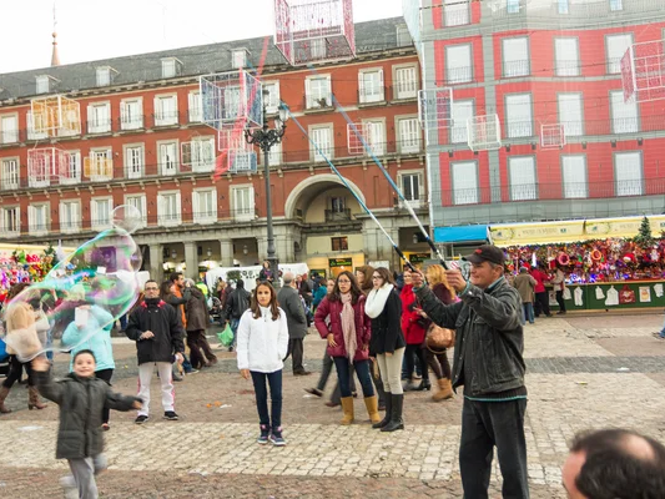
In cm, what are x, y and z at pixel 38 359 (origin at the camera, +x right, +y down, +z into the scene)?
(-192, 72, 409)

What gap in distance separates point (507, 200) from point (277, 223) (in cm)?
1381

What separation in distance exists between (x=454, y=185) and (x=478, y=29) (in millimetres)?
7314

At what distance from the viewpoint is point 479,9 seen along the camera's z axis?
2926cm

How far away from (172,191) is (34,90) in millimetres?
14519

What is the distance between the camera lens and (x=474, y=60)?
2965 centimetres

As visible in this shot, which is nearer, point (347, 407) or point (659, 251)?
point (347, 407)

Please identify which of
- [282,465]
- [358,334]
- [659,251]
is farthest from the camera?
[659,251]

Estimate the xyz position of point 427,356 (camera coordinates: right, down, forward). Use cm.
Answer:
(122, 137, 807)

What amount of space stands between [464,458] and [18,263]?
19.9 meters

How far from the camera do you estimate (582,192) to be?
29434 mm

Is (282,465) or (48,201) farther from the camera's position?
(48,201)

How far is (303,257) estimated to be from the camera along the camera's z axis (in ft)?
133

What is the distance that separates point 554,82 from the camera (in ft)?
95.6

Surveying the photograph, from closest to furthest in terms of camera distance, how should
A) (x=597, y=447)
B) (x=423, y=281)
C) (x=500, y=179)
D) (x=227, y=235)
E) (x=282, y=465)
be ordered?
1. (x=597, y=447)
2. (x=423, y=281)
3. (x=282, y=465)
4. (x=500, y=179)
5. (x=227, y=235)

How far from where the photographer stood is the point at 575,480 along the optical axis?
4.63 feet

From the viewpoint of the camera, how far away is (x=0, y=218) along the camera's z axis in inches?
1691

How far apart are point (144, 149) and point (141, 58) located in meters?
8.05

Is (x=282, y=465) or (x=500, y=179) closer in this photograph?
(x=282, y=465)

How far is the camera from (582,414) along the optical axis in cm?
667

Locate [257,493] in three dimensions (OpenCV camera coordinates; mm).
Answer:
(-556, 1812, 4667)

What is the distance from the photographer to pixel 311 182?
3750cm

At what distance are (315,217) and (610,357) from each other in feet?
102
